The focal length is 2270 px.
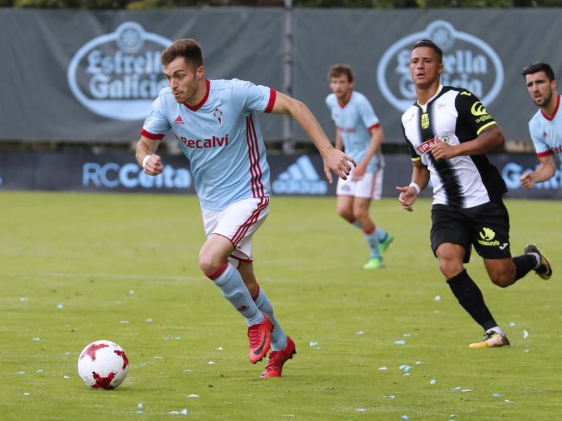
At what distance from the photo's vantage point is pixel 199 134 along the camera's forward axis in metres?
14.8

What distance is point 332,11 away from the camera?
5047cm

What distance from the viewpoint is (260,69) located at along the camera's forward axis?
167 feet

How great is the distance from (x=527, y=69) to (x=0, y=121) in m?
35.2

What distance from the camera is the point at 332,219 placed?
1597 inches

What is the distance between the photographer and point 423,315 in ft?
66.2

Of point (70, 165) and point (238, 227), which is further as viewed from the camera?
point (70, 165)

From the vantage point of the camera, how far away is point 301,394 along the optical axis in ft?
42.9

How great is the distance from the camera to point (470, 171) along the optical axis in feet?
56.2

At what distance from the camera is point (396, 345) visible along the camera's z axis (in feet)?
55.3

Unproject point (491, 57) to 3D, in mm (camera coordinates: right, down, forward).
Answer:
(4528, -3291, 48928)

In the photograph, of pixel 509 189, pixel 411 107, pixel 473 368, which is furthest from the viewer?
pixel 509 189

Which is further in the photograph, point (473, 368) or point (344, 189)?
point (344, 189)

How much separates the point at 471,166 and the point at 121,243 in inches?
614

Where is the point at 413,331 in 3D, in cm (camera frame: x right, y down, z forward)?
(107, 98, 1827)

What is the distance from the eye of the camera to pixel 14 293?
2218 cm

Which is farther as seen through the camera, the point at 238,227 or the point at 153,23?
the point at 153,23

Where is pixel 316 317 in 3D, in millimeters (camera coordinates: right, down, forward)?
(308, 936, 19798)

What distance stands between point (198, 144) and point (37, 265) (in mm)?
12388

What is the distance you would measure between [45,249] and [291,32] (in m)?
21.2

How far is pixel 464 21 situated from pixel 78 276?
83.3ft

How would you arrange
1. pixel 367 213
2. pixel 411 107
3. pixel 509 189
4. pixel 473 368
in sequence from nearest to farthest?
1. pixel 473 368
2. pixel 411 107
3. pixel 367 213
4. pixel 509 189

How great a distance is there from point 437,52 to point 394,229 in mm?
20538
